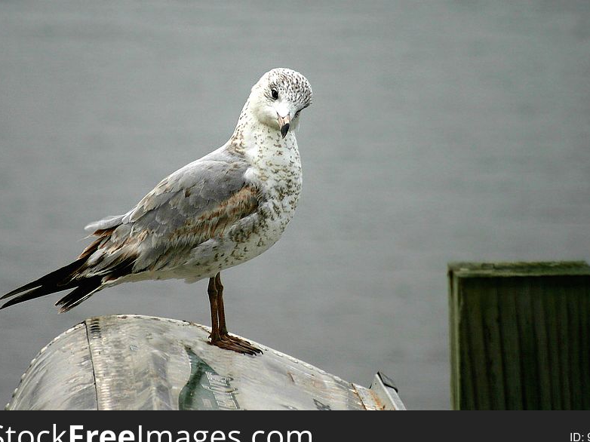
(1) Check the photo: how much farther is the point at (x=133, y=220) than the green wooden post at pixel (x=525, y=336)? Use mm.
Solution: 297
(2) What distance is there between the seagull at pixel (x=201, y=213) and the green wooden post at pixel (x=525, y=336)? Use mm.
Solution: 435
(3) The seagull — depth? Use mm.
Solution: 1303
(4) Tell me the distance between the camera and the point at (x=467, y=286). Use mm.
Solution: 1025
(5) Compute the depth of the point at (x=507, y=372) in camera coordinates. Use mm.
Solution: 1036
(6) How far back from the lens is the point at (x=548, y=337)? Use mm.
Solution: 1029
